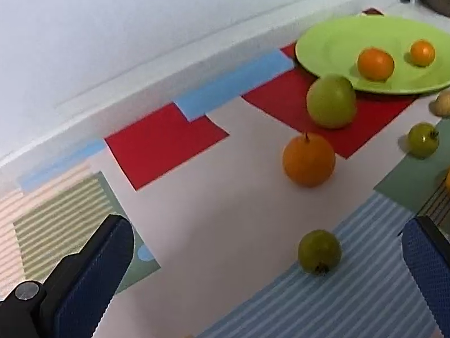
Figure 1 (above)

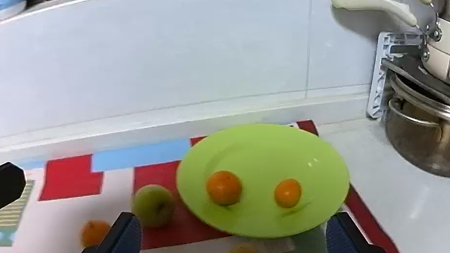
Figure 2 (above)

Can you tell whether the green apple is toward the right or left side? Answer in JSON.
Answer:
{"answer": "left"}
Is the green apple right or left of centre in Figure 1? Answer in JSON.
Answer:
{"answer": "right"}
